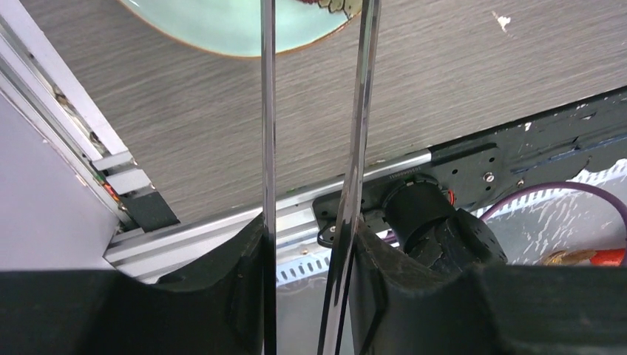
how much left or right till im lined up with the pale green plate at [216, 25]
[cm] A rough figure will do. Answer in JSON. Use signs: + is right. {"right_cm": -6}
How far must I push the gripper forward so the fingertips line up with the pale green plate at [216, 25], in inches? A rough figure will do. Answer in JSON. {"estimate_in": 5}
